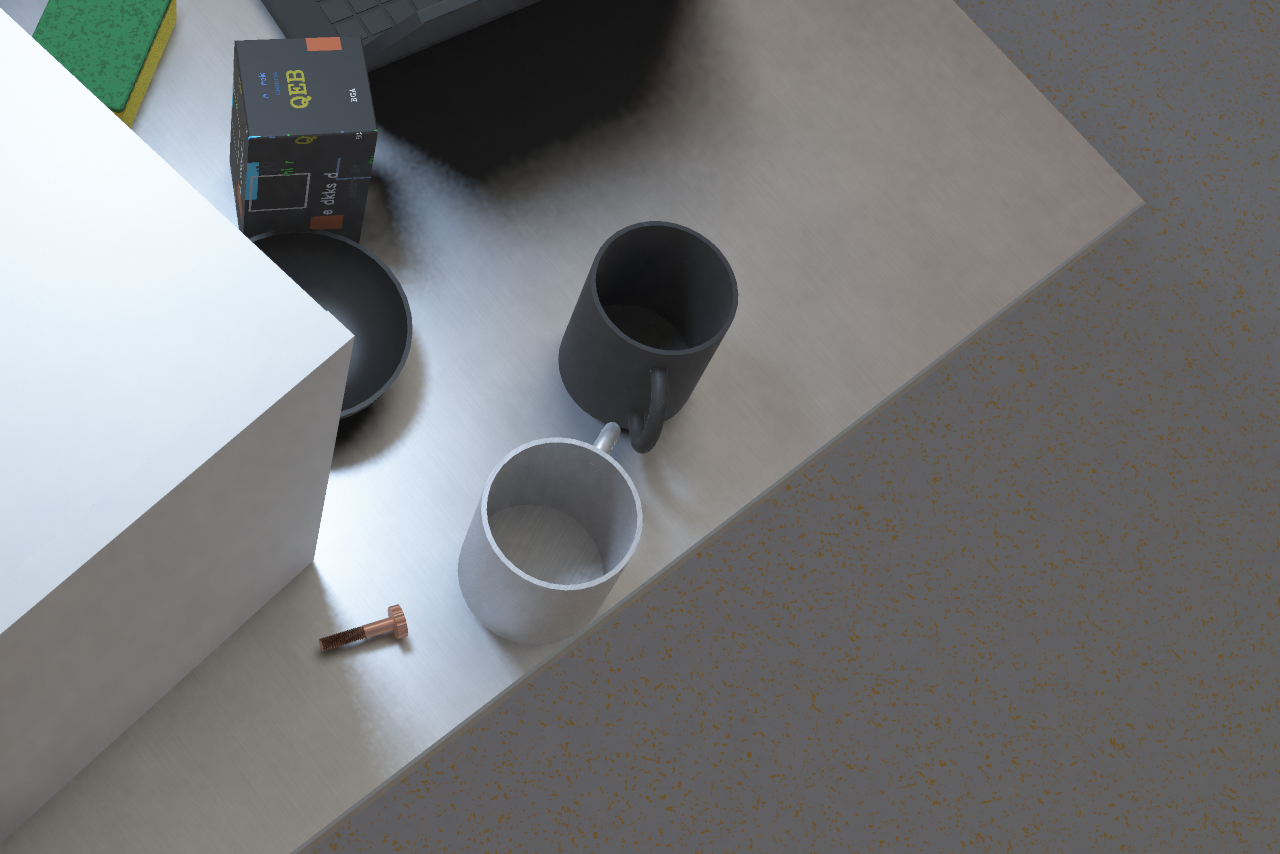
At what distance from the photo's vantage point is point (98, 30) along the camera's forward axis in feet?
3.79

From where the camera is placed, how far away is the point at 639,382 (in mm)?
1108

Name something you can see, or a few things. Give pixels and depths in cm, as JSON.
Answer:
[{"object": "mug", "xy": [550, 537], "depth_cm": 112.2}]

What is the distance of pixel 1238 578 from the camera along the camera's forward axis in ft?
7.51

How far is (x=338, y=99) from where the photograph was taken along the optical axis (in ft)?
3.50

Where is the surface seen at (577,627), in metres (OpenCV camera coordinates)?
(-0.036, 0.116, 1.089)

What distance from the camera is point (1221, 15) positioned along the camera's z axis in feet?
8.74

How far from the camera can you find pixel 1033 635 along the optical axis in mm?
2198

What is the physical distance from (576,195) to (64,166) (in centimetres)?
45.1

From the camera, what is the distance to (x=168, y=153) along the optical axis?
46.30 inches

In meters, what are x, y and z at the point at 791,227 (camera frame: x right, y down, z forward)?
(0.101, -0.134, 1.256)

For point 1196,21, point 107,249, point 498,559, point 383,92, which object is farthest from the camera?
point 1196,21

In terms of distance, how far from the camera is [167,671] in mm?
1005

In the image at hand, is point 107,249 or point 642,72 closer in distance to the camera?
point 107,249

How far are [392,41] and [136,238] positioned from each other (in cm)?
30.0

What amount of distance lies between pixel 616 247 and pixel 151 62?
1.061ft

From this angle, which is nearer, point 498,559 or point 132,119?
point 498,559

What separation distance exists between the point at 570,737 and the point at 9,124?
4.248 feet
